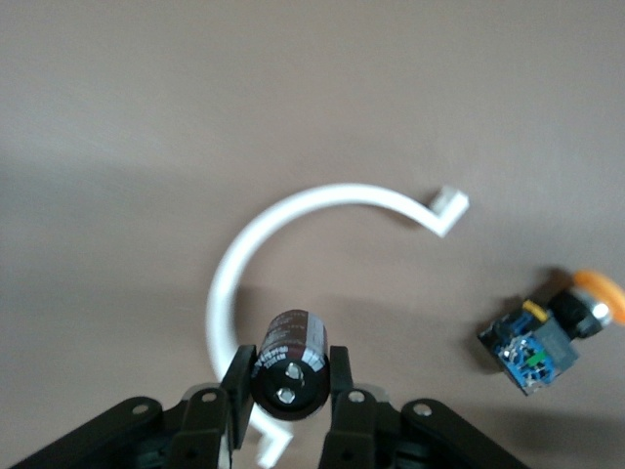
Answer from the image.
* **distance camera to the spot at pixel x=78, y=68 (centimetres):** 21.5
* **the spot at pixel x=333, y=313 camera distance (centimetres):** 23.9
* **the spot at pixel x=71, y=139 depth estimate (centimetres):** 22.0
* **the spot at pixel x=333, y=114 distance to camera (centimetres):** 22.4
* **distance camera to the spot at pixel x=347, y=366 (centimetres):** 14.2
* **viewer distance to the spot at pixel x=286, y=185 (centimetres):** 22.8
